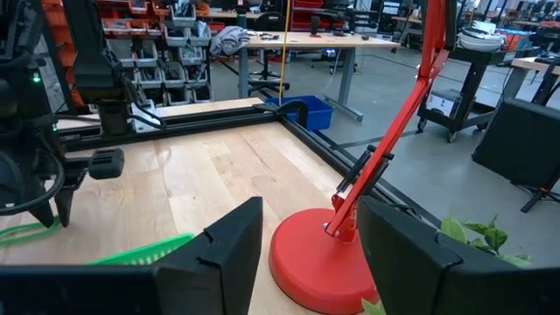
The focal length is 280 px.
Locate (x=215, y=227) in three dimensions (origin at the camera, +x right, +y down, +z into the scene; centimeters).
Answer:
(-1.8, 1.9, 7.6)

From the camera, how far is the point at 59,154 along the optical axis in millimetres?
332

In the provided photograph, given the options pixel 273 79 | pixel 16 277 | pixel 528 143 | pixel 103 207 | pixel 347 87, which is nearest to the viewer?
pixel 16 277

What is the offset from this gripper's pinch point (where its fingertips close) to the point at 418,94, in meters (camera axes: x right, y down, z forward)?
(0.156, -0.096, 0.230)

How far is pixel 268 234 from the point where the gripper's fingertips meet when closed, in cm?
29.7

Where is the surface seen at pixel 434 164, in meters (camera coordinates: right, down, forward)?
(1.230, 0.046, 2.255)

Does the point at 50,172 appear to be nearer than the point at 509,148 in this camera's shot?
Yes

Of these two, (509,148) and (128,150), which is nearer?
(128,150)

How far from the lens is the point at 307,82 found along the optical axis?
3718 mm

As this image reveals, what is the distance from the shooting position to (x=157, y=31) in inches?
75.97

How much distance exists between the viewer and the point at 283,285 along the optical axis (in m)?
0.318

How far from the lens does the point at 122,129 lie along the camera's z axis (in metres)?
0.563

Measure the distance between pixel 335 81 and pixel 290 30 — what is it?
1143mm

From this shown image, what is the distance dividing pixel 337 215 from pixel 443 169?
2229 mm

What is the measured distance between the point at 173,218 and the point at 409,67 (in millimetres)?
5587

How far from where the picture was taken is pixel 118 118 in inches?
21.76

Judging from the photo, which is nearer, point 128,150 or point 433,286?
point 433,286

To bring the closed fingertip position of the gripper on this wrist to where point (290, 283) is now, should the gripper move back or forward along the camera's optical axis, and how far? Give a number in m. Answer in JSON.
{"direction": "forward", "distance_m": 0.200}

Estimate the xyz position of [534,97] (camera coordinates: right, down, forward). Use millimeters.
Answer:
(2025, -487, 2238)

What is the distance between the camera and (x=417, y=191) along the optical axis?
75.74 inches

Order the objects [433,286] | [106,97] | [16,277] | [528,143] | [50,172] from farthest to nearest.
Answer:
[528,143] → [106,97] → [50,172] → [433,286] → [16,277]

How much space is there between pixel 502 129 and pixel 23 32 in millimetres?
2694

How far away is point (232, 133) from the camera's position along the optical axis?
2.122 ft

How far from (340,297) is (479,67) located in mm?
2748

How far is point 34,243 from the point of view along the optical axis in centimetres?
35.0

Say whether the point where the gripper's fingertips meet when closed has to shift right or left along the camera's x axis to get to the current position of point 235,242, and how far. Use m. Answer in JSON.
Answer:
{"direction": "left", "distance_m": 0.021}

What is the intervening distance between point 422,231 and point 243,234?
4.7 centimetres
